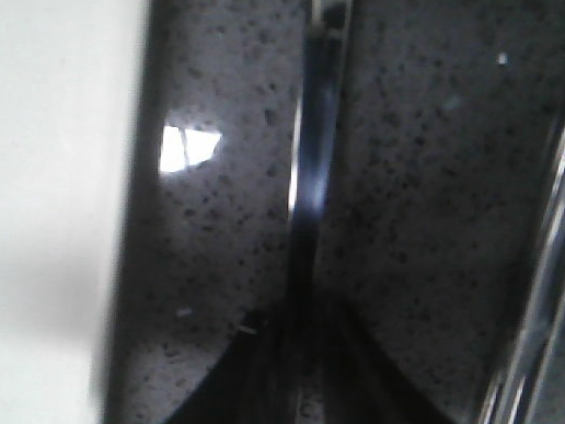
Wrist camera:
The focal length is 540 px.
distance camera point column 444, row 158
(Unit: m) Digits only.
0.113
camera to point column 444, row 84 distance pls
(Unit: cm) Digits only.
10.8
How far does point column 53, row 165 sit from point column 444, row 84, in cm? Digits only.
8.1
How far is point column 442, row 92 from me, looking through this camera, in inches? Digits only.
4.3
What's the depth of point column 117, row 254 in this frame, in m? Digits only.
0.118
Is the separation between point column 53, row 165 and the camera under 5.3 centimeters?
no
